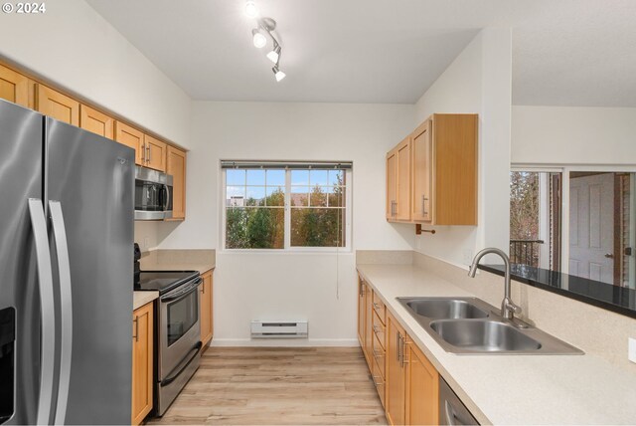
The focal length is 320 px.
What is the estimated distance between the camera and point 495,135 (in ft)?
6.81

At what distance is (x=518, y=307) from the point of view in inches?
64.2

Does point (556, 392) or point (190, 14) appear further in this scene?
point (190, 14)

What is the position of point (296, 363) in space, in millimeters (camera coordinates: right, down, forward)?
(-208, 1466, 3125)

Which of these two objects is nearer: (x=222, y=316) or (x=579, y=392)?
(x=579, y=392)

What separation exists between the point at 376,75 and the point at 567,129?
2.35 m

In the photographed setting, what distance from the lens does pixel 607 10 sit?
6.20ft

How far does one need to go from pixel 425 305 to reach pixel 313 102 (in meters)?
2.44

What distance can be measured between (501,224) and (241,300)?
2653mm

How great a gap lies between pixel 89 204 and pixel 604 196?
4673 millimetres

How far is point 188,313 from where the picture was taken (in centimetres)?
271

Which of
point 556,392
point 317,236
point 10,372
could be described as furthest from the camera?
point 317,236

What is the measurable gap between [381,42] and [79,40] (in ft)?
6.15

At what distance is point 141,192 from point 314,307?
2095mm

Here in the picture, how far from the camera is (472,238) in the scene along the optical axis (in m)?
2.24

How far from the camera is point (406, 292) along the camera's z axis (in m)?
2.26

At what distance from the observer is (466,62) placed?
7.64 feet

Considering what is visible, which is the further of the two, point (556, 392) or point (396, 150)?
point (396, 150)

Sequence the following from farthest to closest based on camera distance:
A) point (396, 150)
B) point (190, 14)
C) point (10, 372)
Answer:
point (396, 150) > point (190, 14) > point (10, 372)

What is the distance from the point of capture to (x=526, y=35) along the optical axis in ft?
7.09

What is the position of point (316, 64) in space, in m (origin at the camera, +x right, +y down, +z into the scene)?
(-0.01, -1.21, 2.62)

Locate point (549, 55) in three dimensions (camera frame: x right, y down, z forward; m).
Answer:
(1.76, -1.20, 2.44)

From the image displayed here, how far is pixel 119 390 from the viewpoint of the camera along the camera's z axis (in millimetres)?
1333
